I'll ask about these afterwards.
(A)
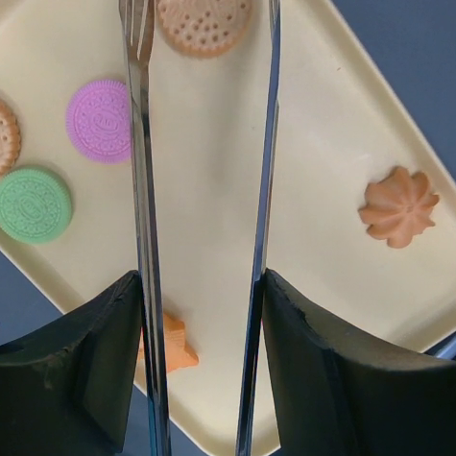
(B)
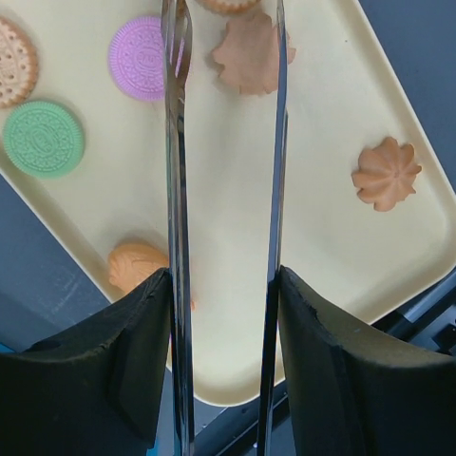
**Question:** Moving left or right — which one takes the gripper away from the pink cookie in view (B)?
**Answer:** right

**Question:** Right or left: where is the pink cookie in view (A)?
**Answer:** left

